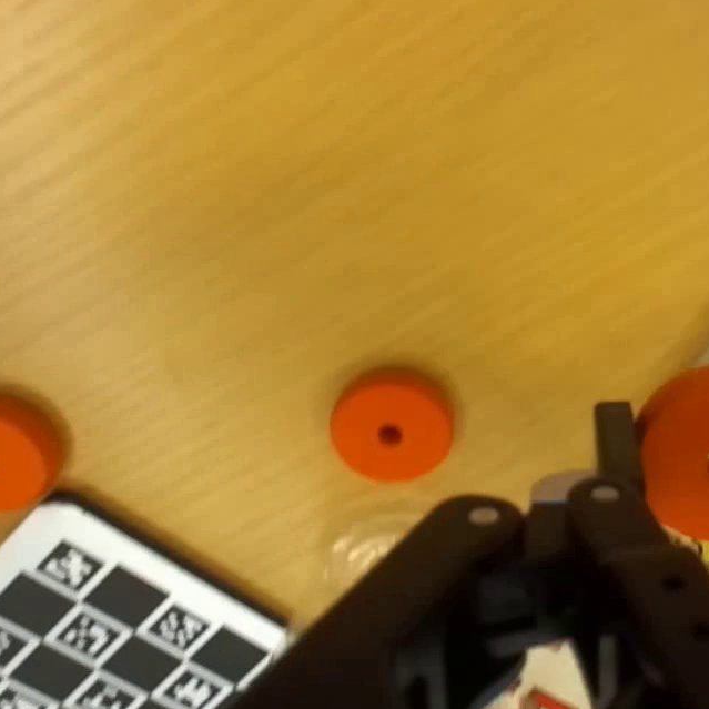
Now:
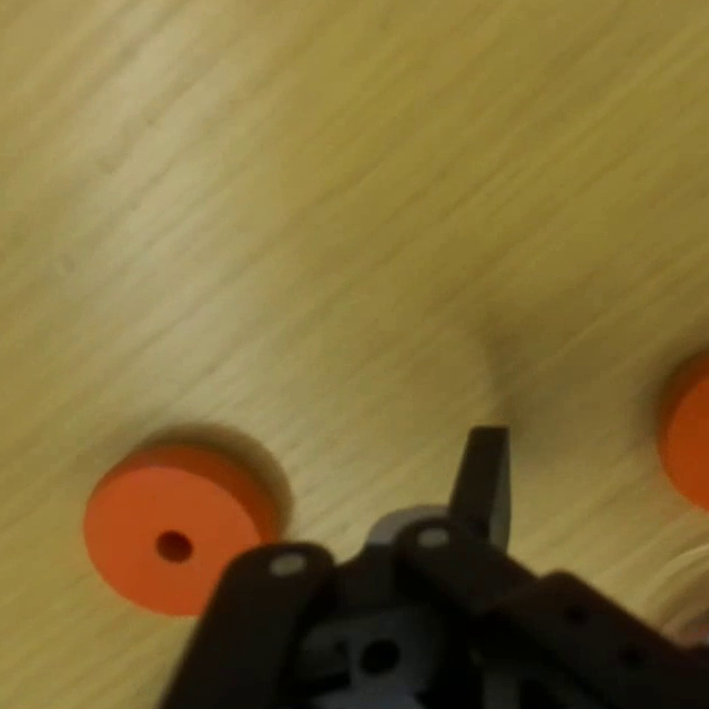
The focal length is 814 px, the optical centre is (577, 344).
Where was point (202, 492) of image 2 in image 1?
[5, 429]
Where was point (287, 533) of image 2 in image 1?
[69, 461]
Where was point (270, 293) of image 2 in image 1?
[67, 302]
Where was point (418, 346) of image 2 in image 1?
[171, 348]
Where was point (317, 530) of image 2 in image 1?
[90, 462]
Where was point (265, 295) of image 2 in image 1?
[63, 303]
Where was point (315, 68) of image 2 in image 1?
[110, 167]
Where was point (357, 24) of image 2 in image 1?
[141, 145]
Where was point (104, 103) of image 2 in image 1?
out of view
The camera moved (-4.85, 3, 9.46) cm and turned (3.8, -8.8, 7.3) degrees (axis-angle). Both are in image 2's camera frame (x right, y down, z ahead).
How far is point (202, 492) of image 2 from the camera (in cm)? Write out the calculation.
Match in image 1: (5, 429)
Lens distortion: small
Corrected for the turn = (5, 429) rotated by (-3.8, 8.8, -7.3) degrees = (186, 533)
Shift in y = 533 - 492 = 41 px
Pixels from centre = 533 - 344 = 189 px
Depth = (focal length * move down - pixels from centre * move ahead) / shift = (814 * 3 - 189 * 9.46) / 41 = (2442 - 1787.94) / 41 = 654.06 / 41 = 16.0 cm
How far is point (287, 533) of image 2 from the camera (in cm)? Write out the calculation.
Match in image 1: (69, 461)
Lens distortion: small
Corrected for the turn = (69, 461) rotated by (-3.8, 8.8, -7.3) degrees = (243, 558)
Shift in x = 243 - 287 = -44 px
Pixels from centre = 243 - 577 = -334 px
Depth = (focal length * move right - pixels from centre * move ahead) / shift = (814 * (-4.85) - (-334) * 9.46) / (-44) = (-3947.9 - (-3159.64)) / (-44) = -788.26 / (-44) = 17.9 cm
